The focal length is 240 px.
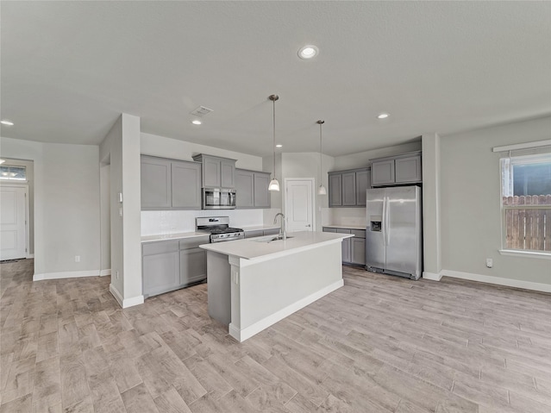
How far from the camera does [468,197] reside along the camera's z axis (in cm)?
433

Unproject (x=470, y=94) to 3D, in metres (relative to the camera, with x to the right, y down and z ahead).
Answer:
(2.29, -1.32, 2.81)

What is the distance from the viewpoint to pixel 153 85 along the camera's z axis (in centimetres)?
253

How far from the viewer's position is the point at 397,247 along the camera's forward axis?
4655 millimetres

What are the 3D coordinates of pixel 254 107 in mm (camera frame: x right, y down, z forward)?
(-269, -1296, 3131)

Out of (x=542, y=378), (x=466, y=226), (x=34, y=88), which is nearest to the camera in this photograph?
(x=542, y=378)

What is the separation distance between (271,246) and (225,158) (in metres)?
2.69

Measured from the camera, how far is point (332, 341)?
2.45 m

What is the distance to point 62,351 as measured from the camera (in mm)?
2327

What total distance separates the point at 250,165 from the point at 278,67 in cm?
388

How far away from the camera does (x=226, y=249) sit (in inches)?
107

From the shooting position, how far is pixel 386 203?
15.5ft

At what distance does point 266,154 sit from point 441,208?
3.95 meters

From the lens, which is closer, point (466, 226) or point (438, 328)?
point (438, 328)

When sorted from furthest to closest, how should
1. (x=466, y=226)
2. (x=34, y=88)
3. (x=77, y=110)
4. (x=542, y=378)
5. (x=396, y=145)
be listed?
1. (x=396, y=145)
2. (x=466, y=226)
3. (x=77, y=110)
4. (x=34, y=88)
5. (x=542, y=378)

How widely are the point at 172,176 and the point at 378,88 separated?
3.44m

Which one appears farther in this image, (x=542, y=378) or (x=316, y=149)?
(x=316, y=149)

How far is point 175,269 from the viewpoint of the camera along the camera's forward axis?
3918 millimetres

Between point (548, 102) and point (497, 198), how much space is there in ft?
5.19

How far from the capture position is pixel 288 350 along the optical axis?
7.55ft

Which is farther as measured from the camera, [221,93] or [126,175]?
[126,175]

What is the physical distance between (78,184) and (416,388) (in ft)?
20.0

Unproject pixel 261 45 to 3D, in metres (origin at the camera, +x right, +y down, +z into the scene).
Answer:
(-0.11, -1.28, 1.90)
